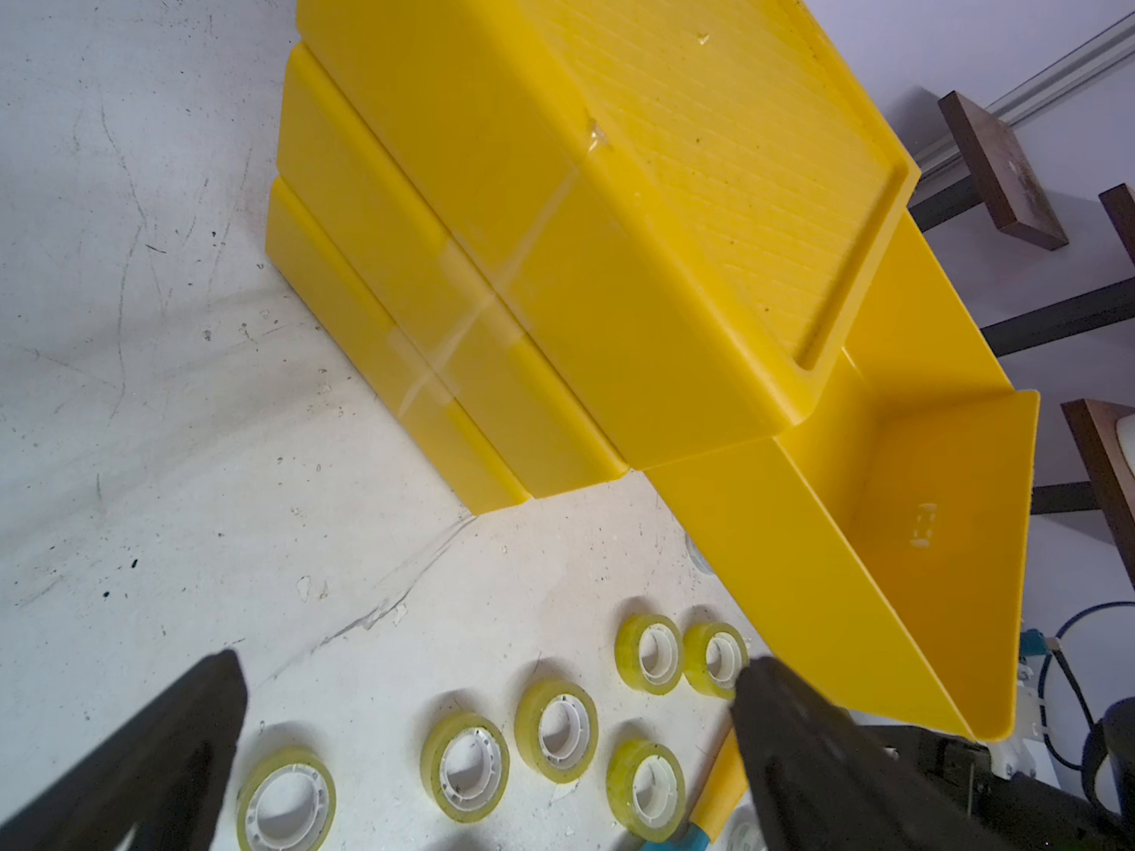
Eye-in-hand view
What's the depth of the yellow roll at pixel (561, 751) in this frame? In inches, please. Digits only.
=> 12.1
How much is the width of the yellow roll at pixel (561, 751)? In inches, please. Digits only.
=> 2.1
